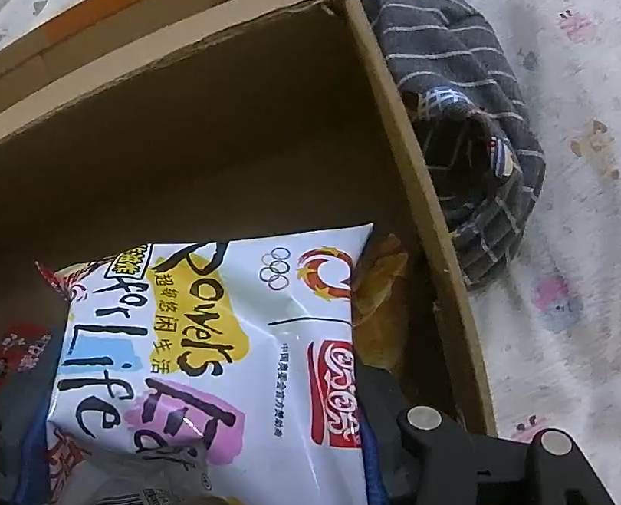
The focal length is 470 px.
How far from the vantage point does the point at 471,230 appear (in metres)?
0.194

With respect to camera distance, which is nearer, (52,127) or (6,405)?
(6,405)

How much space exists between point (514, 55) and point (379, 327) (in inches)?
6.94

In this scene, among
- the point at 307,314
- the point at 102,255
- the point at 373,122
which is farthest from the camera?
the point at 102,255

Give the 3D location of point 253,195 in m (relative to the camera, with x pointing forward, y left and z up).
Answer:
(0.237, 0.029, 0.029)

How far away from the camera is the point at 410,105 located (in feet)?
0.672

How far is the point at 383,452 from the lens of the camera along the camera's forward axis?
0.260 feet

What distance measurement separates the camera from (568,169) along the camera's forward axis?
0.691 ft

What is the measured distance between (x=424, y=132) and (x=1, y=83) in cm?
31.4

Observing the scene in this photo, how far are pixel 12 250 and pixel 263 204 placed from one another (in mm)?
169

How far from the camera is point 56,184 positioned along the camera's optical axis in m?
0.201

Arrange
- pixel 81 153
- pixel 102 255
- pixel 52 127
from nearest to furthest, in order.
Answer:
pixel 52 127, pixel 81 153, pixel 102 255

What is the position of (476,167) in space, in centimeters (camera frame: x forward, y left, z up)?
(19.3, -7.3, 3.4)

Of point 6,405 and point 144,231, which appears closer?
point 6,405

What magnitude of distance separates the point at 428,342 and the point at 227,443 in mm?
120

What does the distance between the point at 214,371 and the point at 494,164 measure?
14.4 cm

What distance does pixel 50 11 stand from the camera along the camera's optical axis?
0.389 m

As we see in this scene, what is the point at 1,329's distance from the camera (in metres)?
0.257

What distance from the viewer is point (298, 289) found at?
10.2 centimetres

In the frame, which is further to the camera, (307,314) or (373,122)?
(373,122)

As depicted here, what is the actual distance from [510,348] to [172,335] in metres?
0.175

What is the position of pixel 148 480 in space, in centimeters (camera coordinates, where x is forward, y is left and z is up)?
(8.4, 3.0, -4.7)

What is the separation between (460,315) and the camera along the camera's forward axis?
11.8 cm
